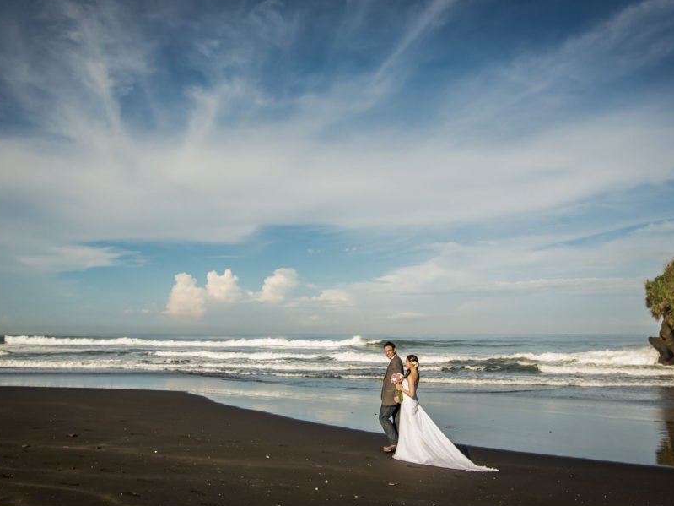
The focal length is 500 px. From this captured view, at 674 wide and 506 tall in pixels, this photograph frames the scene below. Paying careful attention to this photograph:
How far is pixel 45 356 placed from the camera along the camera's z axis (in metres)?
35.8

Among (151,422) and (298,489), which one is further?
(151,422)

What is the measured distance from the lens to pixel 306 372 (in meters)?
26.0

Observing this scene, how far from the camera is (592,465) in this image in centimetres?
831

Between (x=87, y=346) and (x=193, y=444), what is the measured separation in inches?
2044

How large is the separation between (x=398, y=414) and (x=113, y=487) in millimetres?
5674

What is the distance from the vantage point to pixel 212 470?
25.0ft

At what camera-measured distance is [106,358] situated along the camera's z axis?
1345 inches

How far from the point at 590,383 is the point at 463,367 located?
888 centimetres

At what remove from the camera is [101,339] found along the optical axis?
74778mm

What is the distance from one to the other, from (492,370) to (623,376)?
6.55 metres

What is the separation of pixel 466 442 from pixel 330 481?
159 inches

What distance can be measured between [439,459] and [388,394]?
149 cm

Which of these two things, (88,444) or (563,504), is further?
(88,444)

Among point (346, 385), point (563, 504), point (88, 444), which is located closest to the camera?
point (563, 504)

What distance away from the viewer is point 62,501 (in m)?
5.95

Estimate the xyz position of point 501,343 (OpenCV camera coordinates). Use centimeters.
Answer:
(2156, 1187, 6528)

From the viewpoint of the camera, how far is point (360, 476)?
7508 mm

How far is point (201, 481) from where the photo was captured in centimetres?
695

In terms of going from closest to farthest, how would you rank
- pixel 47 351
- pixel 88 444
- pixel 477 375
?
pixel 88 444 → pixel 477 375 → pixel 47 351

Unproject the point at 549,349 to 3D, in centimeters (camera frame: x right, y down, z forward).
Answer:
(2369, 1075, 5547)

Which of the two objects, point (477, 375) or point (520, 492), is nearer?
point (520, 492)

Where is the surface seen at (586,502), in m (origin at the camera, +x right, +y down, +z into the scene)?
(3.22, 3.21, 6.44)
